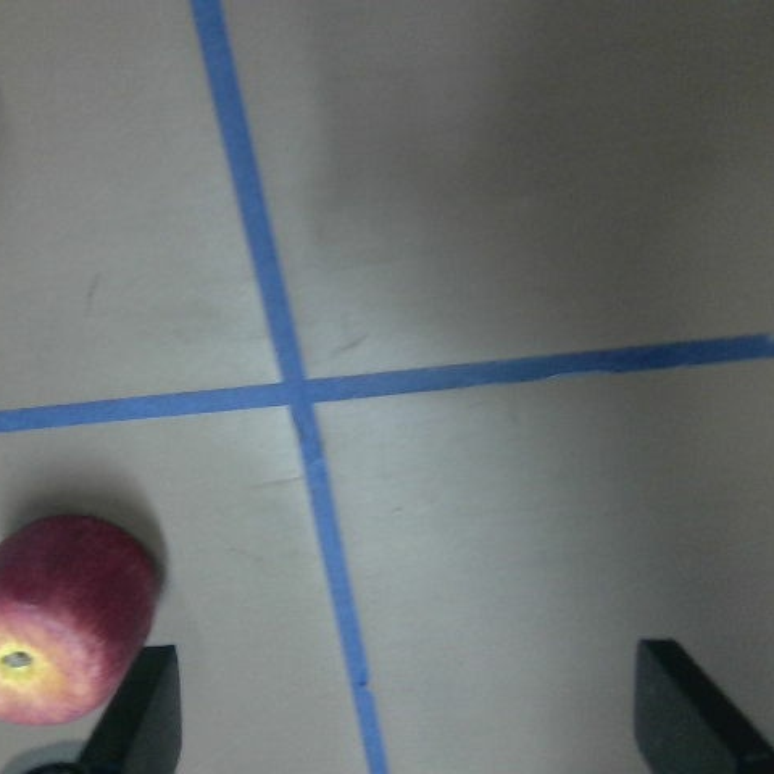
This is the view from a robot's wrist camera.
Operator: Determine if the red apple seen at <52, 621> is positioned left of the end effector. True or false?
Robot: True
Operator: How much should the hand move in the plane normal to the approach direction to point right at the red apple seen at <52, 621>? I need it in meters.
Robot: Left by 0.129 metres, then down by 0.049 metres
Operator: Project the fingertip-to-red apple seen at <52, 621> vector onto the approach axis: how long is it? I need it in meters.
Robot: 0.129 metres
